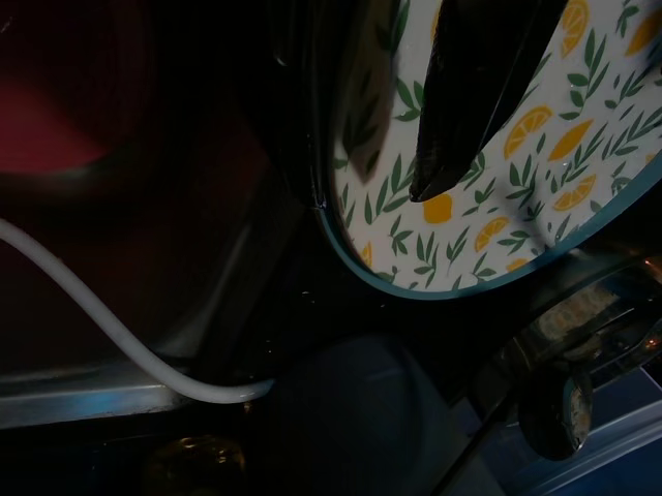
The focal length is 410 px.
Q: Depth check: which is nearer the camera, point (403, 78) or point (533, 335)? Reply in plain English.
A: Looks like point (403, 78).
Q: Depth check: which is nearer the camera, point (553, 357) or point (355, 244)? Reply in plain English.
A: Looks like point (355, 244).
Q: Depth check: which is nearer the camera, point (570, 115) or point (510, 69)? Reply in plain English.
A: Looks like point (510, 69).
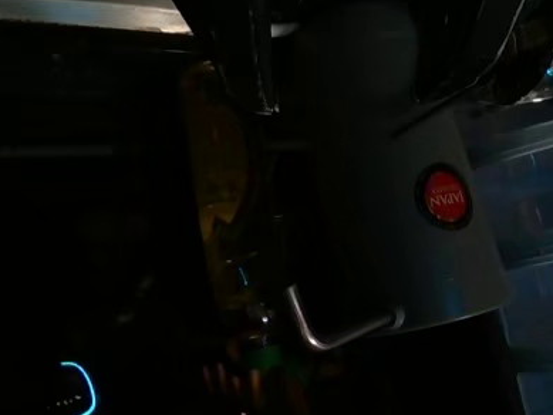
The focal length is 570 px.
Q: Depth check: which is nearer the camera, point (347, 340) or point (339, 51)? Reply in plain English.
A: Looks like point (347, 340).
